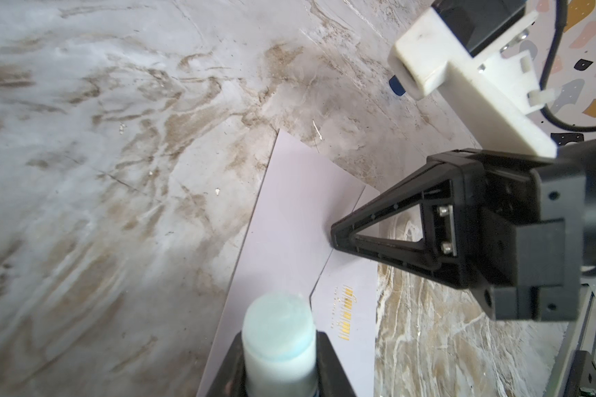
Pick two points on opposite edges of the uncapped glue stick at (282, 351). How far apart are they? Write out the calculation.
Physical span ≈ 2.2 cm
Opposite edges: (243, 353), (316, 350)
Apparent span = sqrt((316 - 243)^2 + (353 - 350)^2) = 73 px
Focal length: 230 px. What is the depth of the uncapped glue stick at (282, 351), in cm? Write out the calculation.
Depth = focal length * physical span / apparent span = 230 * 2.2 / 73 = 6.9 cm
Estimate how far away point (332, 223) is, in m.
0.18
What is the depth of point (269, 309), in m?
0.07
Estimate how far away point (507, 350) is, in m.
0.24
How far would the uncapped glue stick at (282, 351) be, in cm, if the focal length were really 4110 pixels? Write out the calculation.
Depth = focal length * physical span / apparent span = 4110 * 2.2 / 73 = 123.9 cm
